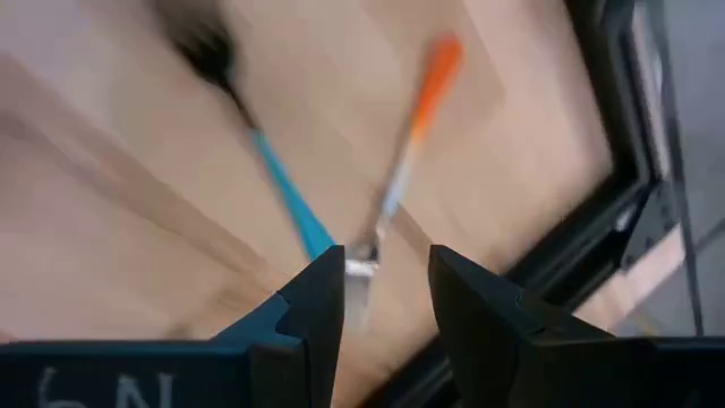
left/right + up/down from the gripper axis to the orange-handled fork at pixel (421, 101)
Right by 0.021 meters, then up by 0.037 meters.
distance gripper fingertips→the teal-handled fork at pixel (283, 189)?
About 0.094 meters.
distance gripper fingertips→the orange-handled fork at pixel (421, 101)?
About 0.112 meters.
